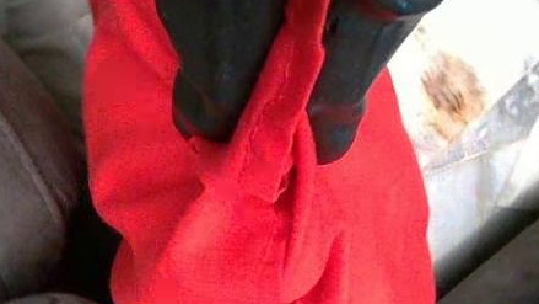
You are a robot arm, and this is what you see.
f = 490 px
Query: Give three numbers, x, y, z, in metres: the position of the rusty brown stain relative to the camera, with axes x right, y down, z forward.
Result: 0.332, -0.112, 0.817
